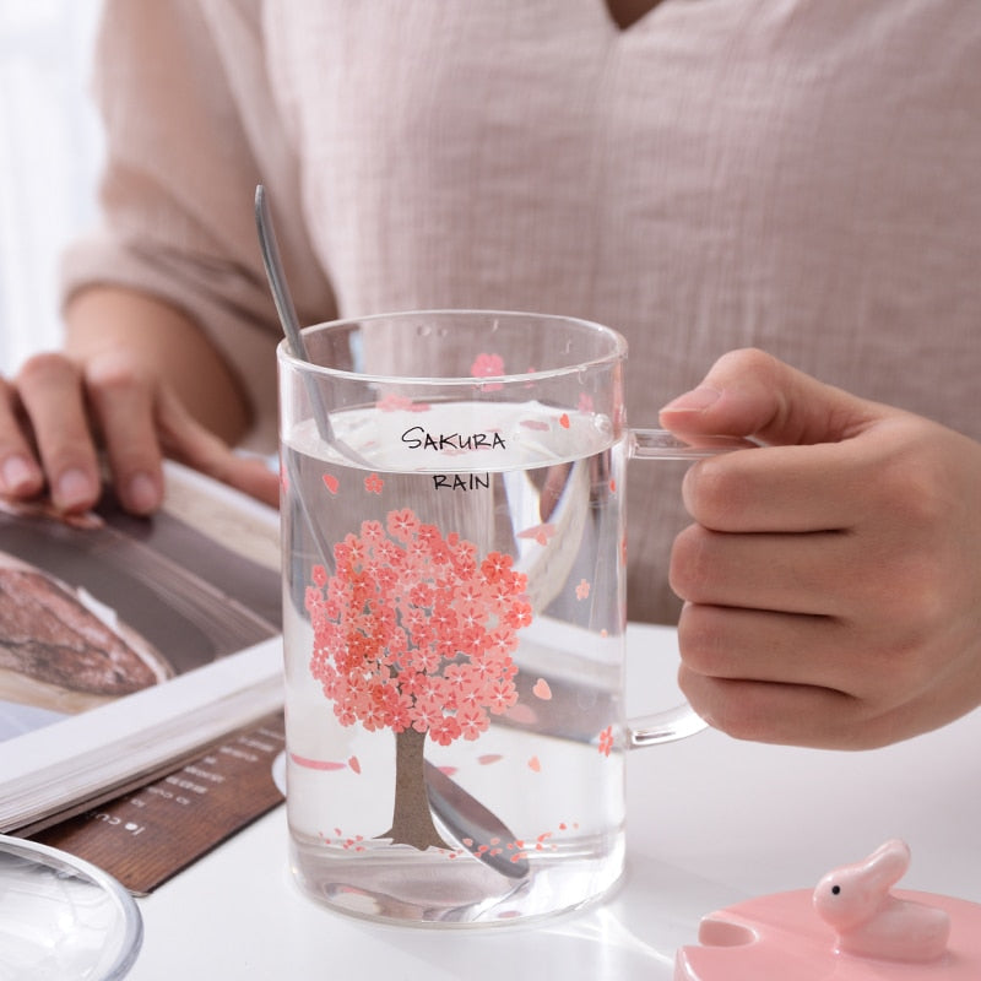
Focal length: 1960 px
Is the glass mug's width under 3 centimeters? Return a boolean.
False
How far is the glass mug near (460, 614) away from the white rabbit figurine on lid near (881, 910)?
Around 10.7 centimeters, point to point.
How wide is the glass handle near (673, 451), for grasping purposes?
It measures about 3.0 centimeters.
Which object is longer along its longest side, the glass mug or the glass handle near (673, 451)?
The glass mug is the bigger object.
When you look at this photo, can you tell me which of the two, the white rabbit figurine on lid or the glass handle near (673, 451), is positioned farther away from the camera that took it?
Looks like the glass handle.
